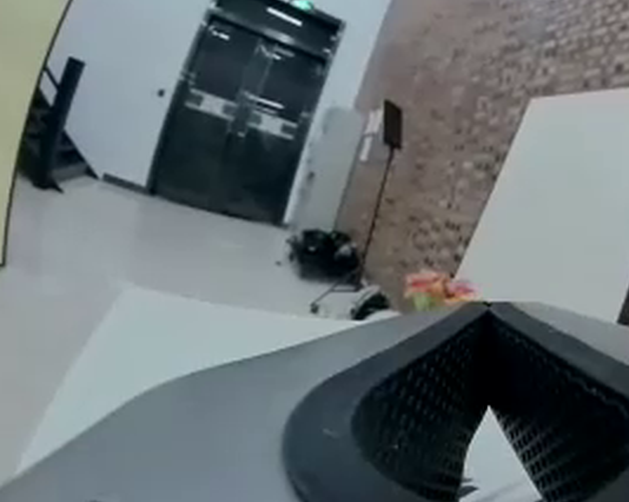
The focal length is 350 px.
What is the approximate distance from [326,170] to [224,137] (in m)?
1.651

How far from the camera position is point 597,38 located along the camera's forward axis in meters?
1.147

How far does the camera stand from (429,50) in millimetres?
3035

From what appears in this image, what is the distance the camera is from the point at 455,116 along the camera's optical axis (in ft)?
7.895

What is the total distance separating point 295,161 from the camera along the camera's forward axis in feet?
18.146

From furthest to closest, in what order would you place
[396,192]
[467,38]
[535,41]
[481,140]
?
[396,192] > [467,38] > [481,140] > [535,41]

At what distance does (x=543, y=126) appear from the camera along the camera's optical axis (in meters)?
1.418

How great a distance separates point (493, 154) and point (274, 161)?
399.4 centimetres

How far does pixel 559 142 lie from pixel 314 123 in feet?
14.751

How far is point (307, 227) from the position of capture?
484.3 cm

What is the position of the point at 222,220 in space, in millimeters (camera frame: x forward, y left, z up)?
(5301, 1253, 382)

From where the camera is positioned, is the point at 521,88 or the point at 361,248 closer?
the point at 521,88

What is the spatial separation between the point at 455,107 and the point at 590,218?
170.0cm

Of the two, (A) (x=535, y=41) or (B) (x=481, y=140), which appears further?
(B) (x=481, y=140)

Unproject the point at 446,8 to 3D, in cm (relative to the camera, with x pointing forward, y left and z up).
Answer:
(286.0, -115.1, 240.1)

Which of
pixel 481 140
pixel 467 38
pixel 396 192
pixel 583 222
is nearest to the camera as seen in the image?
pixel 583 222

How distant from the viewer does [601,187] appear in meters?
1.029

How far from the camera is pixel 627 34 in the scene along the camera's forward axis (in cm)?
96.7

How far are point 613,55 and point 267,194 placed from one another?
497.0 centimetres

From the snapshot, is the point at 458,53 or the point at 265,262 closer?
the point at 458,53

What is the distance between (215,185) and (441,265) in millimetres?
3937

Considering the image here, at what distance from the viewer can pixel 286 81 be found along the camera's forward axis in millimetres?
5143

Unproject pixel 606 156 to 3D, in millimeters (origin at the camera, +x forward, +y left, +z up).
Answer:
(1027, -1094, 304)
